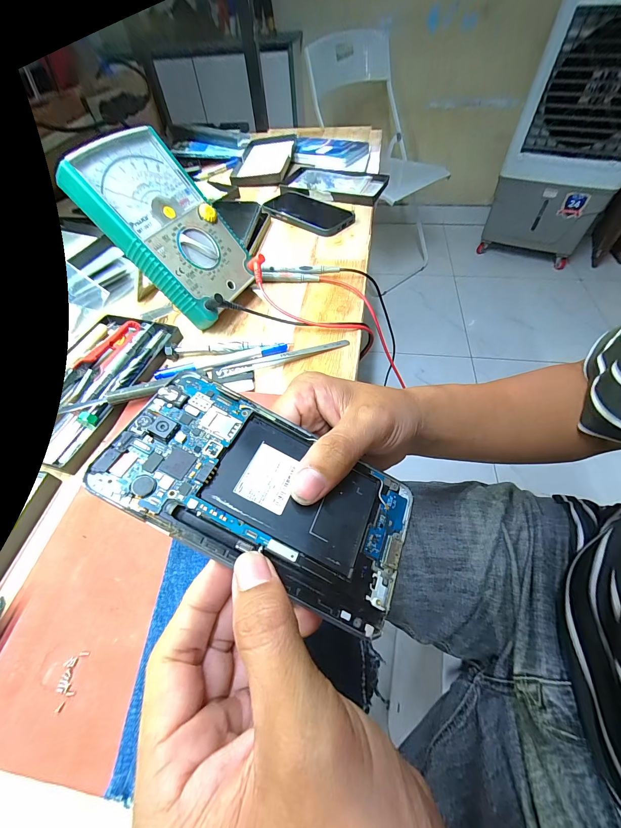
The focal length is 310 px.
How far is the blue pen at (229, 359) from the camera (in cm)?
31.1
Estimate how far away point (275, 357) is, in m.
0.307
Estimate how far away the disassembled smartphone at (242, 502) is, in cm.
15.5
